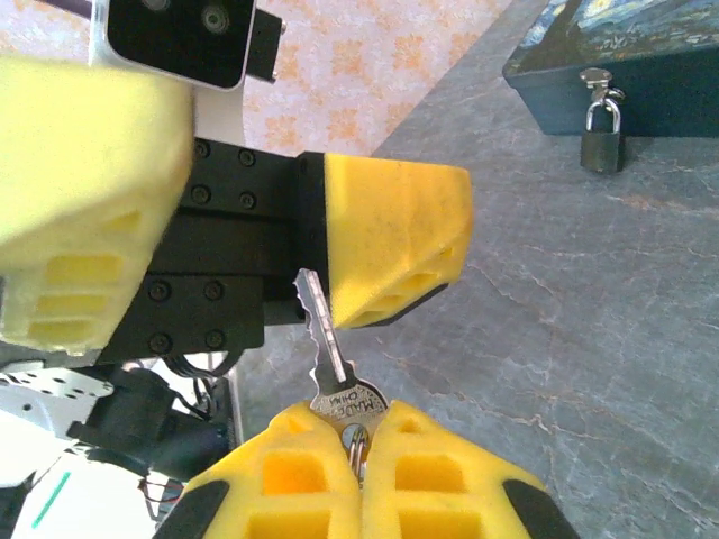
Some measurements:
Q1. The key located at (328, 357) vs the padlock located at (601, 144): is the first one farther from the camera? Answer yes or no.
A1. no

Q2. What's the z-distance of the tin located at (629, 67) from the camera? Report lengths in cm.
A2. about 27.5 cm

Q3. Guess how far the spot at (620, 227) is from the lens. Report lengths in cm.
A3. about 29.5 cm

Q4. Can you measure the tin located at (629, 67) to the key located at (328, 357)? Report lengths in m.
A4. about 0.290 m

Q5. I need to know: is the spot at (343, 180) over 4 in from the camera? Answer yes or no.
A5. yes

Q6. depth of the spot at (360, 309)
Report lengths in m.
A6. about 0.128 m

